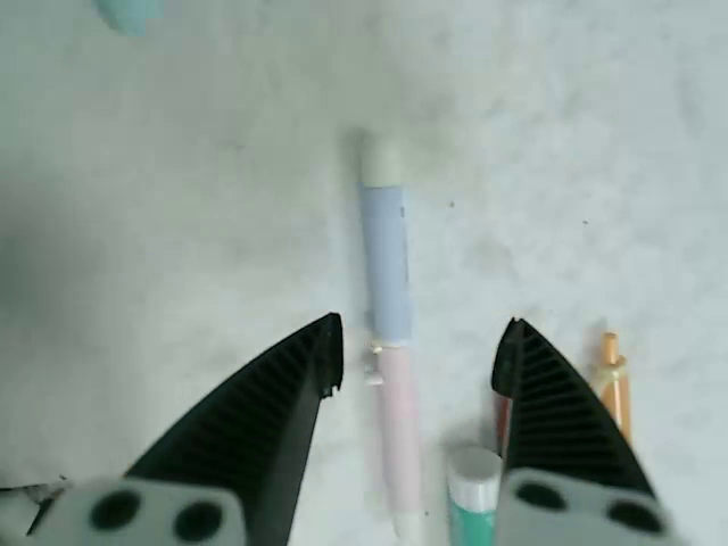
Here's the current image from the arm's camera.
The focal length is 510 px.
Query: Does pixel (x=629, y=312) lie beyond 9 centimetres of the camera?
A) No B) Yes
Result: B
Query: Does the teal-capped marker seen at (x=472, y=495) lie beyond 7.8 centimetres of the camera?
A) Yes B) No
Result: A
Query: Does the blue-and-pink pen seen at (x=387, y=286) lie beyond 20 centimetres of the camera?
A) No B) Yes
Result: A
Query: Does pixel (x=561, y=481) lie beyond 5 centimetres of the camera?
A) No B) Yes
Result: B
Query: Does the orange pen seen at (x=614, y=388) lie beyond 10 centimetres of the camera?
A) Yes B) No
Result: A
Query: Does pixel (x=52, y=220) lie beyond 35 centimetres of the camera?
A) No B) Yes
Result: A
